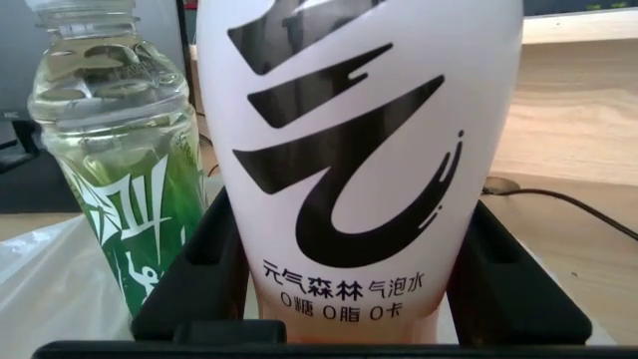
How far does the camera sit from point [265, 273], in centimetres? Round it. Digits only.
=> 8
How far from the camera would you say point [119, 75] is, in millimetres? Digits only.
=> 136
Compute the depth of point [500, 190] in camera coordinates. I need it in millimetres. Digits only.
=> 365
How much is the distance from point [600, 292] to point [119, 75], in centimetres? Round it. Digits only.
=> 32
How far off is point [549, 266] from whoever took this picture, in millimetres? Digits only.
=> 257
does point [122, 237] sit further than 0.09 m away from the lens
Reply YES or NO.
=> YES
